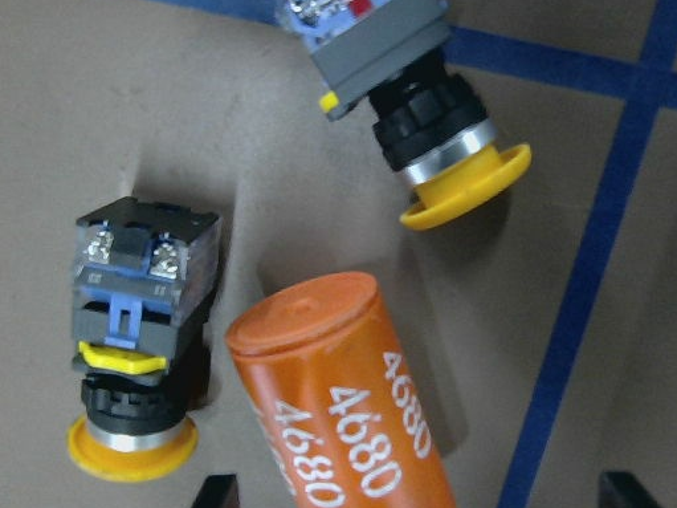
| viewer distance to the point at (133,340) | 16.8 cm |
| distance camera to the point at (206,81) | 18.1 cm |
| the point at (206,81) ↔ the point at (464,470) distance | 15.4 cm |
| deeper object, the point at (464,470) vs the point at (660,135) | the point at (464,470) |
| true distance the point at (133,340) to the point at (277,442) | 4.8 cm |
